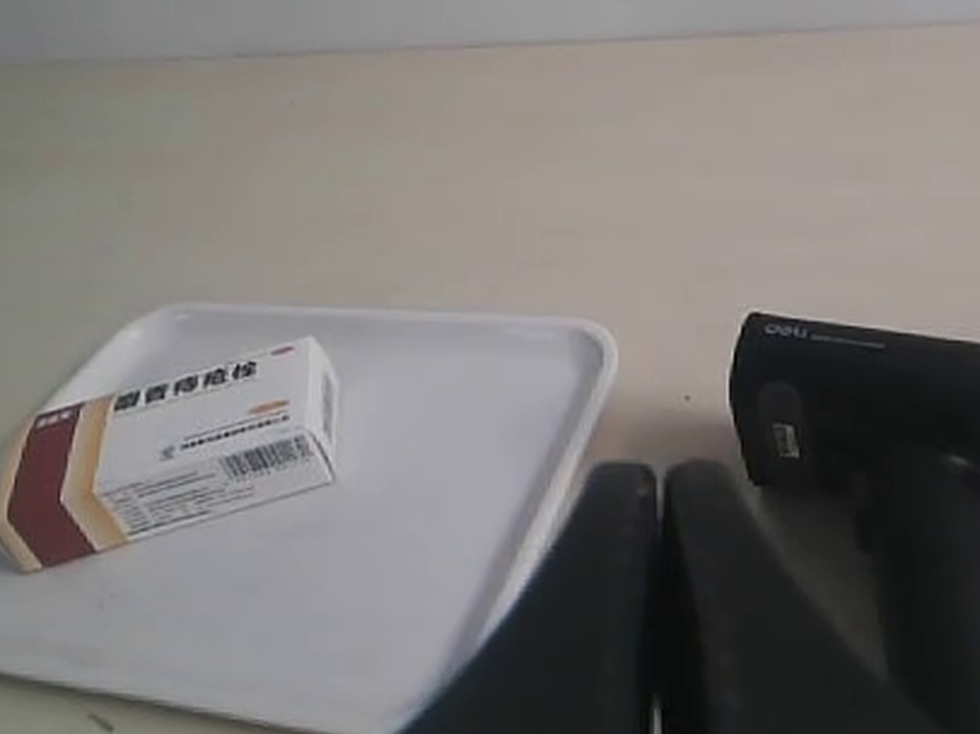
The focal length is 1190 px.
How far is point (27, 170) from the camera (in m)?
0.719
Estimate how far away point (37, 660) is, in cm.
41.3
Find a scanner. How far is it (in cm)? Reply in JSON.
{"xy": [899, 459], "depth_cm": 36.2}
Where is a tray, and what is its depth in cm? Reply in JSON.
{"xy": [452, 508], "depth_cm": 43.3}
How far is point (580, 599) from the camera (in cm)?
8.8
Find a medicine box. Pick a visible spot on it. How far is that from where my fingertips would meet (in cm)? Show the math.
Where the fingertips would meet: pixel (668, 553), depth ~ 12.0 cm
Medicine box: pixel (167, 447), depth ~ 44.4 cm
Ahead = object depth - fingertip depth = 44.4 - 12.0 = 32.4 cm
Right of the fingertips ~ -18.1 cm
Down from the fingertips ~ 5.1 cm
Total distance = sqrt(ahead**2 + right**2 + down**2) = sqrt(32.4**2 + (-18.1)**2 + 5.1**2) = 37.5 cm
